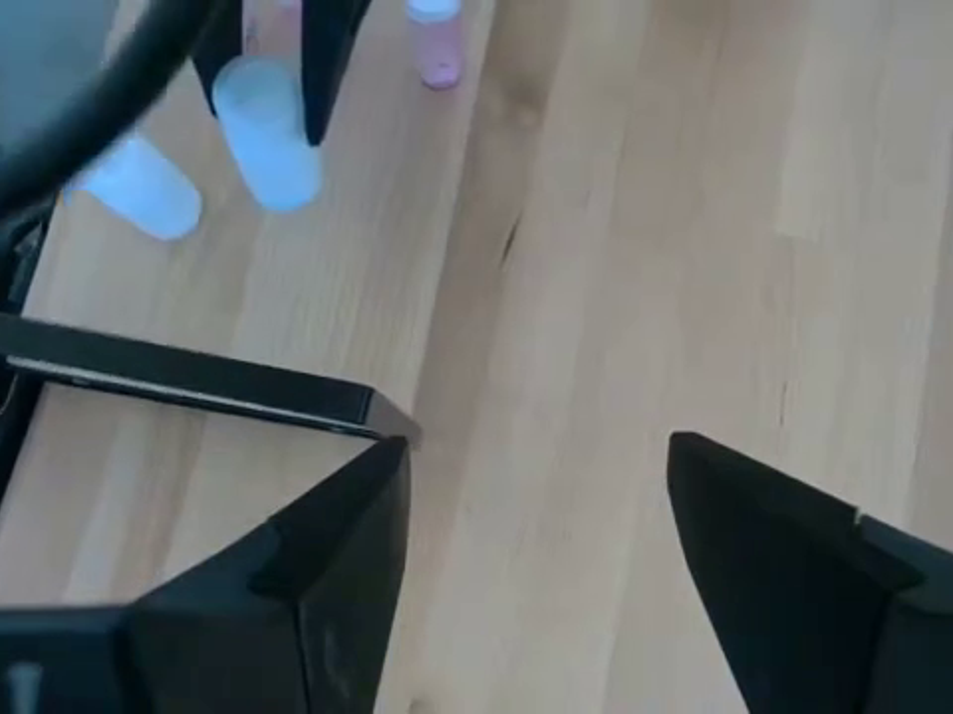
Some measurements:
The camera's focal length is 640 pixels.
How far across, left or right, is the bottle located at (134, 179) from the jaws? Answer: Roughly 0.158 m left for the bottle located at (134, 179).
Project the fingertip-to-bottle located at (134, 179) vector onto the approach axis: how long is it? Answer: 0.181 m from the fingertips.
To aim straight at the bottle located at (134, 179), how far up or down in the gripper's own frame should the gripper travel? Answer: I'd say 0.030 m up.
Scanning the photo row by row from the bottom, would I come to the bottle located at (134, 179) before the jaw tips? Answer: No.
